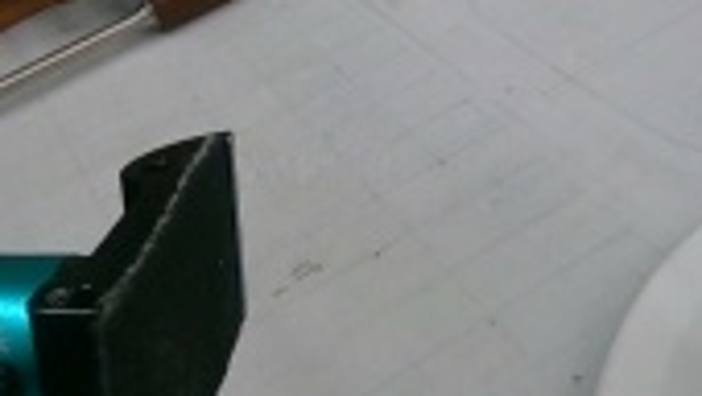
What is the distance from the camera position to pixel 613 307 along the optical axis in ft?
0.746

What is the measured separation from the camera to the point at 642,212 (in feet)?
0.813

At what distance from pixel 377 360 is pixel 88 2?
0.243 metres

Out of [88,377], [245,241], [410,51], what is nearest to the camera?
[88,377]

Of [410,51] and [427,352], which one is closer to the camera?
[427,352]

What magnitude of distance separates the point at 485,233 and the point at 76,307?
196 millimetres

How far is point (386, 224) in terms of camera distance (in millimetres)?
265

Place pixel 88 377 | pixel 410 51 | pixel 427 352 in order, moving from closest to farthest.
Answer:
pixel 88 377
pixel 427 352
pixel 410 51

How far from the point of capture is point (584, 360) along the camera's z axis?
21.8cm

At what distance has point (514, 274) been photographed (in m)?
0.242

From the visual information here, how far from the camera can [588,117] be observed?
281mm

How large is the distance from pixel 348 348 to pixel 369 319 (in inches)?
0.40

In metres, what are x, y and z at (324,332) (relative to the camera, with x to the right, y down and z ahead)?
(-0.007, 0.035, 0.242)

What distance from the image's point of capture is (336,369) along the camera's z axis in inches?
9.17

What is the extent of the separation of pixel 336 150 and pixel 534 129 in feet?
0.212

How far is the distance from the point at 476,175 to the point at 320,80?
80mm

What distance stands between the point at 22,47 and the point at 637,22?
0.250 m

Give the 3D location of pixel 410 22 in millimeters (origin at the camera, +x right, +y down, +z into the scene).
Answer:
(24, -67, 340)

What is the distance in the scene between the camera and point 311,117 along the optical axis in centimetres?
30.9

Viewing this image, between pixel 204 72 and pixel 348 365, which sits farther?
pixel 204 72

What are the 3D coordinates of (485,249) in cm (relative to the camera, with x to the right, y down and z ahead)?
(3.8, 1.4, 25.1)

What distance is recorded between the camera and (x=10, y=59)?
1.238 ft
